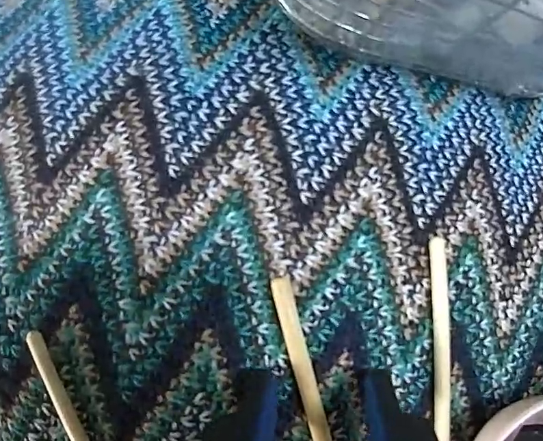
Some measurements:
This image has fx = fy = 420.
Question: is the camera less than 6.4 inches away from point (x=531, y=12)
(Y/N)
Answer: Y

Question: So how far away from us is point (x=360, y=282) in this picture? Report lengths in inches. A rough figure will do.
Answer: 5 inches

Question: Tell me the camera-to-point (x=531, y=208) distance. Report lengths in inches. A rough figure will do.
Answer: 6 inches

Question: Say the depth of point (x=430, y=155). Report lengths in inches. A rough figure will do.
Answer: 6 inches

